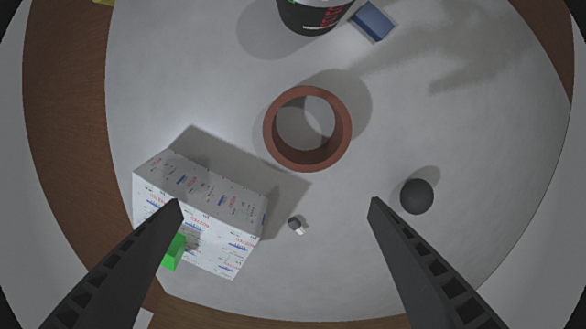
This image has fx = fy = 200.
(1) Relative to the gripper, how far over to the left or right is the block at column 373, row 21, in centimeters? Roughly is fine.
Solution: Approximately 11 cm right.
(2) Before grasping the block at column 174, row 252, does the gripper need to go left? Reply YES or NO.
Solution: YES
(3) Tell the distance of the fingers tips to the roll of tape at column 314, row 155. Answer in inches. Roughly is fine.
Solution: approx 6 in
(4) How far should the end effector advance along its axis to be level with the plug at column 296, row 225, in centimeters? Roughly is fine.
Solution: About 15 cm.
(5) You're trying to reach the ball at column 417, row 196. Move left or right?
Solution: Pretty sure it's right.
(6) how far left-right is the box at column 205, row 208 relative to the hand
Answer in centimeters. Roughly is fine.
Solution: Should be 9 cm left.
